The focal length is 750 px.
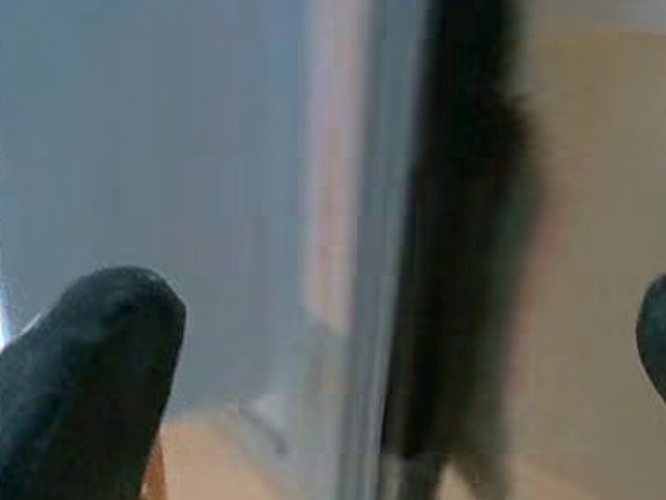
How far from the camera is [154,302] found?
0.091 m

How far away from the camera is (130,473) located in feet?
0.279

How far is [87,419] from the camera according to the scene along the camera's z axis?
7.2 centimetres

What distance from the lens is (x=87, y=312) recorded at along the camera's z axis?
79 millimetres

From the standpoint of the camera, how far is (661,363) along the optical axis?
0.318 ft
